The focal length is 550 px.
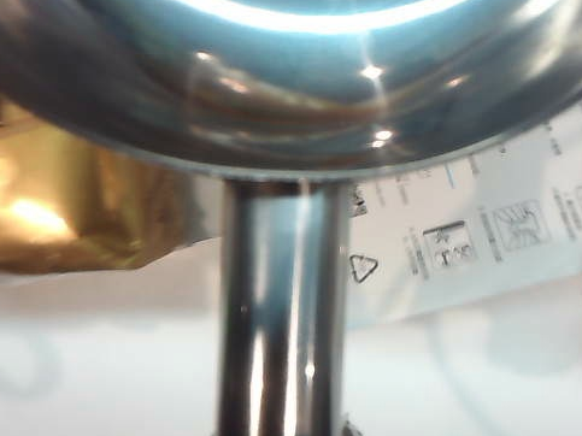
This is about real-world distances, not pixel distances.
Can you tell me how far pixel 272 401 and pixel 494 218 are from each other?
0.129 meters

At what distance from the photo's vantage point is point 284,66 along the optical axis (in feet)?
0.346

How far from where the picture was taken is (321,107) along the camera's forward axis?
10.5 cm

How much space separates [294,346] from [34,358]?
0.215 m

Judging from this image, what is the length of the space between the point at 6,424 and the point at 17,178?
14.2cm

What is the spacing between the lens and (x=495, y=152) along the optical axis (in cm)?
18.2

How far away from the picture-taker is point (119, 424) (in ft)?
0.822

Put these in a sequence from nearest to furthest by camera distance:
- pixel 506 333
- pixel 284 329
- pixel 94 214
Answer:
pixel 284 329 → pixel 94 214 → pixel 506 333

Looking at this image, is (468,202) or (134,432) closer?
(468,202)

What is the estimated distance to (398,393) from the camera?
9.11 inches

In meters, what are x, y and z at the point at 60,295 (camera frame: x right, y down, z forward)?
(-0.098, 0.033, 0.243)

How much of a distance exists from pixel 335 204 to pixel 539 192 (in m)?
0.126

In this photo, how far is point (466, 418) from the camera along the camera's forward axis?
0.752 feet

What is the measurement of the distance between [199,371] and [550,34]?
0.192 m

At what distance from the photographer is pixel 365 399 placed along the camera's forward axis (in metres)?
0.234

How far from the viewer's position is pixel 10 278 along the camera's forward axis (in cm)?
18.8

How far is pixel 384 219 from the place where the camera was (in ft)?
0.608

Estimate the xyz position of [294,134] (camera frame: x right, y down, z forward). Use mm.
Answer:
(1, -16, 103)

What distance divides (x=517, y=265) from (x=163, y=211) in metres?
0.120

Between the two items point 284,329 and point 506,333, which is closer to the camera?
point 284,329

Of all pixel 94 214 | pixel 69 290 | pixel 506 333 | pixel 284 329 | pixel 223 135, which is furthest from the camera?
pixel 69 290

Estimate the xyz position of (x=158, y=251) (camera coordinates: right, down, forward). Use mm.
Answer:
(-45, 11, 190)

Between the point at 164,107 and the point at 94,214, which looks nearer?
the point at 164,107
